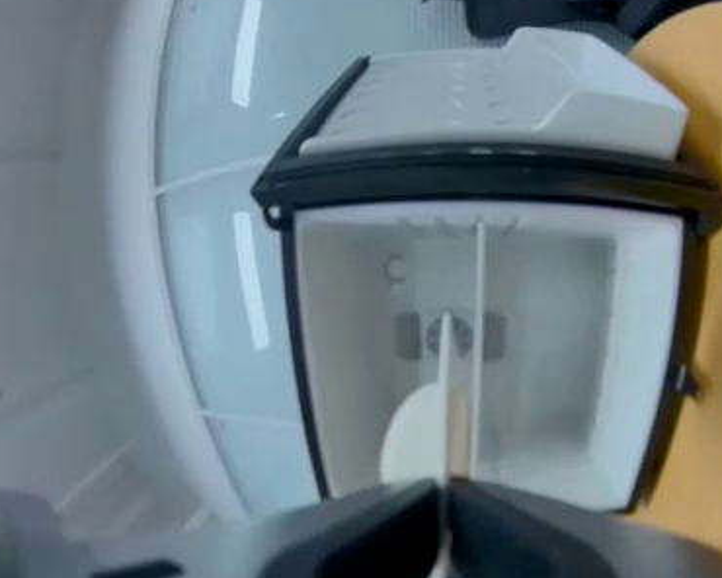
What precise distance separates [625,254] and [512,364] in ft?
0.824

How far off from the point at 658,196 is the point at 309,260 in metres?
0.348

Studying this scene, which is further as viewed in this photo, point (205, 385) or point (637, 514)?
point (205, 385)

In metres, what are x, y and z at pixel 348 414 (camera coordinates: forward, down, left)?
(0.401, 0.177, 0.024)

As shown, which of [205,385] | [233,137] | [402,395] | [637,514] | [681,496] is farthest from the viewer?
[205,385]

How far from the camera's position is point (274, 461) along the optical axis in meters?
1.336

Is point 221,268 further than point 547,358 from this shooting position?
Yes

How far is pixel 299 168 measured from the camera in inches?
10.62

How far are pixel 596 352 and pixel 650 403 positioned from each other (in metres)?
0.186

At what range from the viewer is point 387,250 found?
0.494 metres

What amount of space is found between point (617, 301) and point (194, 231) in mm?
1418

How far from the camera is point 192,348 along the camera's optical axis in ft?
4.495

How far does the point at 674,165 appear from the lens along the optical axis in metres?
0.161

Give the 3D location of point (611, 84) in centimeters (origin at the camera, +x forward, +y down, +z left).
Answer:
(20.4, -22.3, -23.1)

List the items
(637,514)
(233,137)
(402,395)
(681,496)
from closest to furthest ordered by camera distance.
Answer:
(681,496) → (637,514) → (402,395) → (233,137)

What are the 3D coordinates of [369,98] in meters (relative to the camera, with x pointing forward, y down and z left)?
(0.359, -0.243, -0.001)

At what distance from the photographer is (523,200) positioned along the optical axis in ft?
0.779

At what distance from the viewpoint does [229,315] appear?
4.044 feet

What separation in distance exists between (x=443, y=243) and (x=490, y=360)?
21.3 centimetres

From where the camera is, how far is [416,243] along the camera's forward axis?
47.5cm

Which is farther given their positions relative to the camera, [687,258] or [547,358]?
[547,358]

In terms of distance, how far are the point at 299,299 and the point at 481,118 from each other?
26.8 cm

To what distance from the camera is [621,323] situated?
28.3 cm
